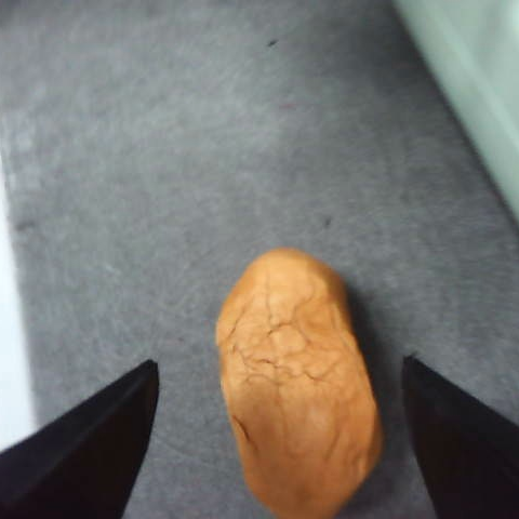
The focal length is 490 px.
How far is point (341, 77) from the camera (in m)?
0.25
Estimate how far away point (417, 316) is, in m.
0.20
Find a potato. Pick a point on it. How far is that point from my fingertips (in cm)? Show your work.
Where the fingertips would meet: pixel (282, 374), depth ≈ 12.3 cm
Potato: pixel (303, 411), depth ≈ 15.0 cm
Forward = object depth - fingertip depth = 15.0 - 12.3 = 2.7 cm
Right of the fingertips ≈ 0.6 cm
Down from the fingertips ≈ 1.8 cm
Straight-line distance = √(forward² + right² + down²) = √(2.7² + 0.6² + 1.8²) = 3.3 cm
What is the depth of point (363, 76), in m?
0.25
